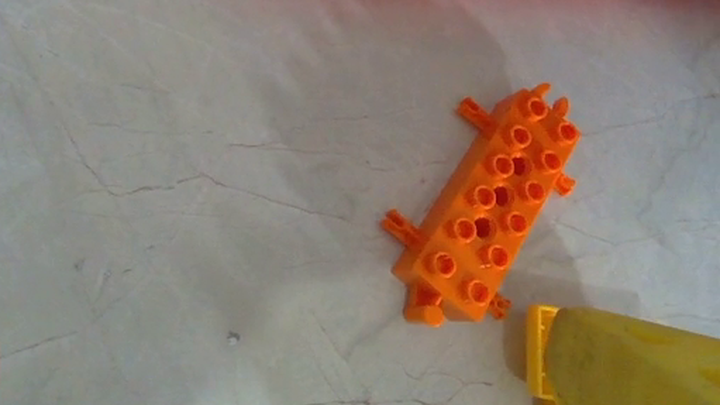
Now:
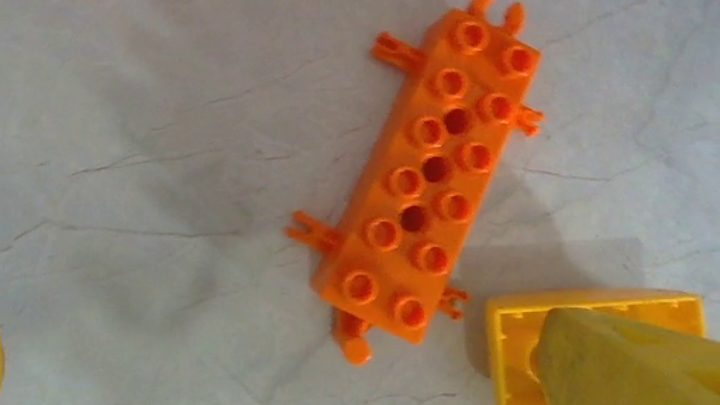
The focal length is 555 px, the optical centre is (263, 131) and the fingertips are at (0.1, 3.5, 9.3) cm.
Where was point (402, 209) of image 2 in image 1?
[476, 218]
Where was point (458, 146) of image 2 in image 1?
[520, 181]
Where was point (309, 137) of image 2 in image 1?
[404, 160]
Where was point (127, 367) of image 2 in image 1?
[244, 303]
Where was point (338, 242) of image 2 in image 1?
[422, 237]
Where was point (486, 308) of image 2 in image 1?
[529, 309]
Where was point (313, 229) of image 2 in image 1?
[403, 224]
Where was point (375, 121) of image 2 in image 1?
[452, 160]
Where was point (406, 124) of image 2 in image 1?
[485, 158]
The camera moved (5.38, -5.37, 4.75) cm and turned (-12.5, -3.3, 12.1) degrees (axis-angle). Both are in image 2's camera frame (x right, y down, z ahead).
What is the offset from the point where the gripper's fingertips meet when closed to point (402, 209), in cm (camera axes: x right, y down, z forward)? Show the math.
In image 1: (476, 218)
Lens distortion: small
Corrected for the turn = (476, 218) rotated by (12.5, 3.3, -12.1) degrees = (514, 47)
Parallax in y = 47 - 209 = -162 px
Pixels from centre = 47 - 131 = -84 px
Depth = (focal length * move down - pixels from centre * move ahead) / parallax = (555 * (-5.37) - (-84) * 4.75) / (-162) = (-2980.35 - (-399)) / (-162) = -2581.35 / (-162) = 15.9 cm
Right of the camera = (x - centre x) * depth / focal length = (402 - 263) * 15.9 / 555 = 4.0 cm
Down from the camera = (y - centre y) * depth / focal length = (209 - 131) * 15.9 / 555 = 2.2 cm
From the fingertips = (right, down, depth) - fingertips = (4.0, 2.2, 15.9) - (0.1, 3.5, 9.3) = (3.9, -1.3, 6.6) cm
Would closing now pinch that exact spot? no
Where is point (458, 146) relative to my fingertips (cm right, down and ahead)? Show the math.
In image 1: (520, 181)
Lens distortion: small
Corrected for the turn = (520, 181) rotated by (12.5, 3.3, -12.1) degrees = (556, -1)
Parallax in y = -1 - 146 = -147 px
Pixels from centre = -1 - 131 = -132 px
Depth = (focal length * move down - pixels from centre * move ahead) / parallax = (555 * (-5.37) - (-132) * 4.75) / (-147) = (-2980.35 - (-627)) / (-147) = -2353.35 / (-147) = 16.0 cm
Right of the camera = (x - centre x) * depth / focal length = (458 - 263) * 16.0 / 555 = 5.6 cm
Down from the camera = (y - centre y) * depth / focal length = (146 - 131) * 16.0 / 555 = 0.4 cm
From the fingertips = (right, down, depth) - fingertips = (5.6, 0.4, 16.0) - (0.1, 3.5, 9.3) = (5.5, -3.1, 6.7) cm
Would closing now pinch that exact spot? no
